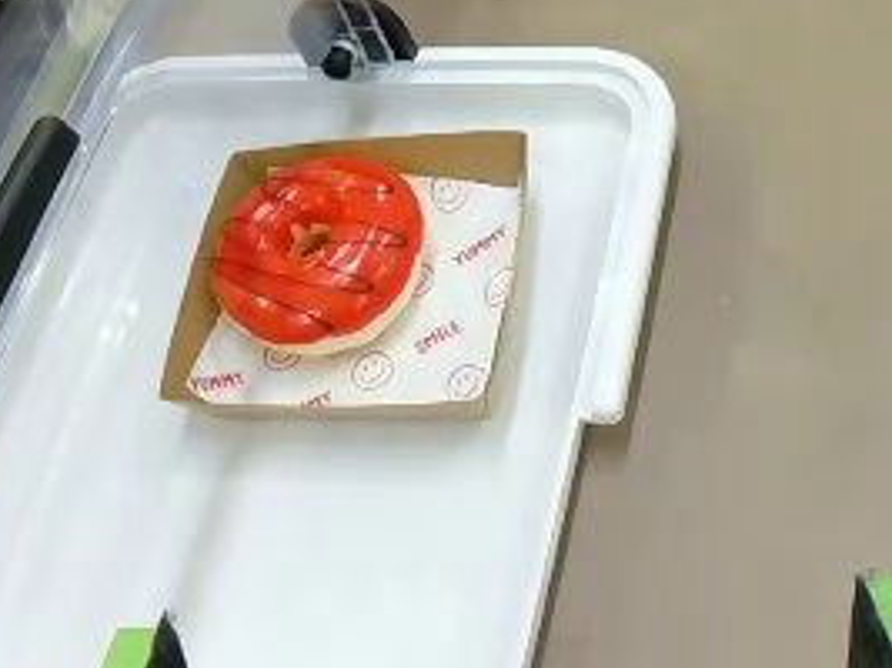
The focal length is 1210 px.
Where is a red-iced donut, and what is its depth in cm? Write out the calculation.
Pixel: (315, 255)
Edges: (226, 229), (414, 276)
Span in pixels = sqrt((414 - 226)**2 + (276 - 229)**2) = 194 px
Physical span ~ 8.4 cm
Depth = focal length * physical span / span in pixels = 1210 * 8.4 / 194 = 52.4 cm
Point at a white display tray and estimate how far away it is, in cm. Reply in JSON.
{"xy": [345, 566], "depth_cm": 45.1}
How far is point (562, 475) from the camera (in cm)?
43.4
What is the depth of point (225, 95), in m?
0.595
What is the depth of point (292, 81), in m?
0.581
